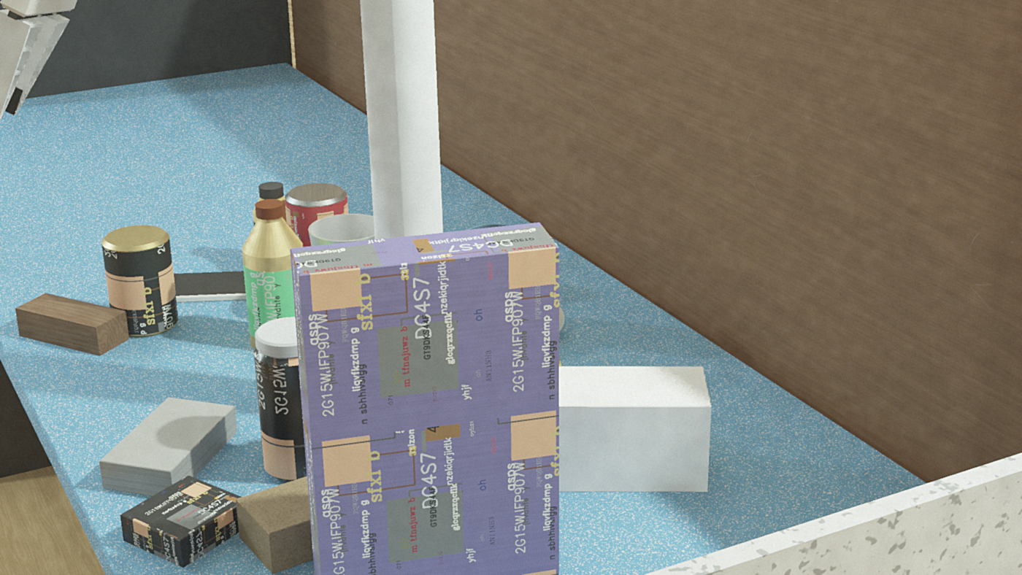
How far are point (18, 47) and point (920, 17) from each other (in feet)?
2.664

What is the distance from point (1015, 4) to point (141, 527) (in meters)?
0.843

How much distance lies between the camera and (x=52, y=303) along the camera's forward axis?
5.594ft

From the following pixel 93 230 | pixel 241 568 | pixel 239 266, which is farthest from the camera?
pixel 93 230

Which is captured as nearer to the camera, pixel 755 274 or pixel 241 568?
pixel 241 568

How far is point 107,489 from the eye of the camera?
4.585ft

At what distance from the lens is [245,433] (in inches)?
58.78

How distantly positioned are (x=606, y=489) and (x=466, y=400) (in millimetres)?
258

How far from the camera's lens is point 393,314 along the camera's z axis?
1131 mm

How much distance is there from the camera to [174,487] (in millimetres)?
1345

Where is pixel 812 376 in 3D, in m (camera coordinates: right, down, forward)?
(0.310, 0.092, 1.556)

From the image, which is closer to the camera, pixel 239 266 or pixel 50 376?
pixel 50 376

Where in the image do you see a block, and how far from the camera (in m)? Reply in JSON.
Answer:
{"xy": [72, 324], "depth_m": 1.659}

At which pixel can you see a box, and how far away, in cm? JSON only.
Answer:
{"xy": [182, 521], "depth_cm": 129.3}

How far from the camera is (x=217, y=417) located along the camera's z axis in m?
1.459

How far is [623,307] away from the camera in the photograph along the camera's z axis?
1.759m

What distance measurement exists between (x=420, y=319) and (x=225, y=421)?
1.314 feet

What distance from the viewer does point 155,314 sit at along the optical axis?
1.691 meters

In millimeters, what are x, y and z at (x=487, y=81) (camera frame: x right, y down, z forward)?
(-33, -287, 2104)
